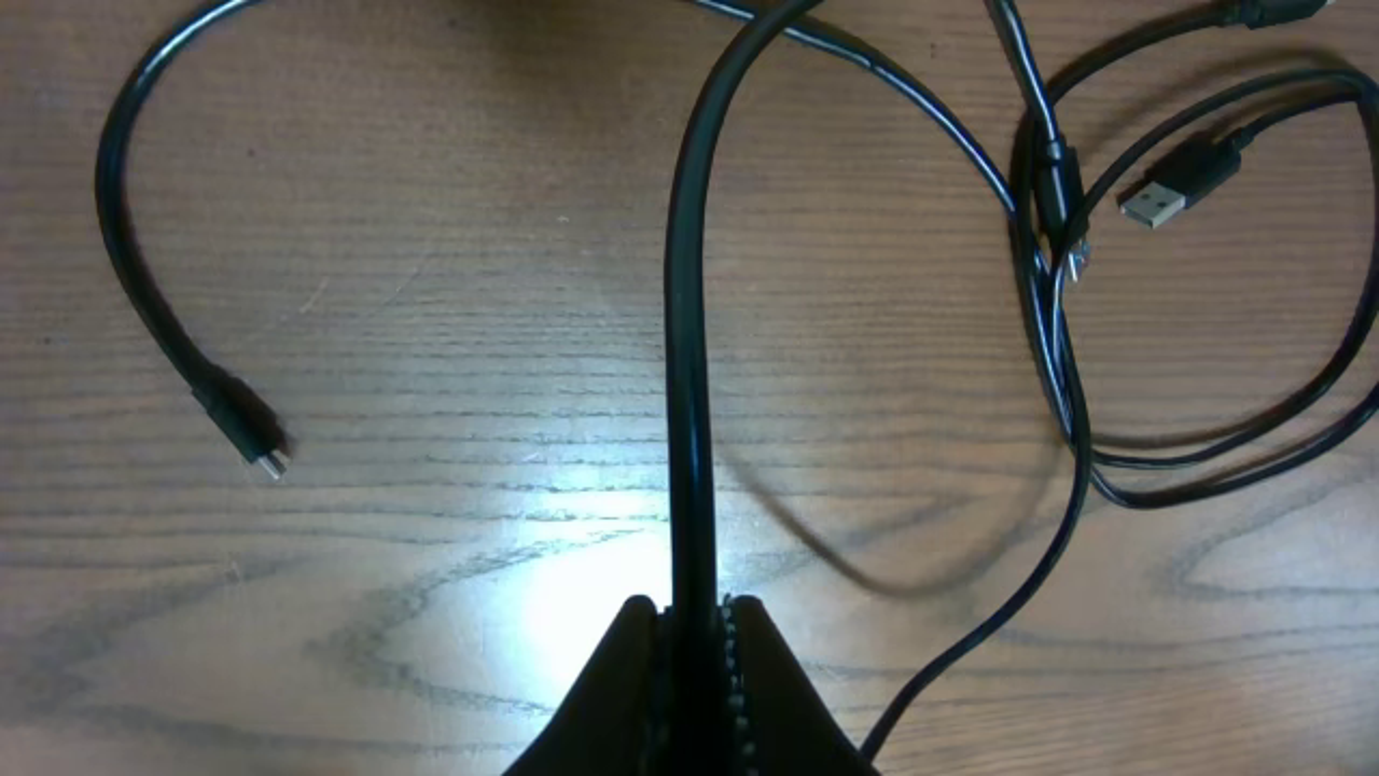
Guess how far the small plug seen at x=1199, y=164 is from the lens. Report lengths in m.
0.22
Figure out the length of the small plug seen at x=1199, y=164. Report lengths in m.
0.04
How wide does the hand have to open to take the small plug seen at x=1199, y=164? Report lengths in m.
0.02
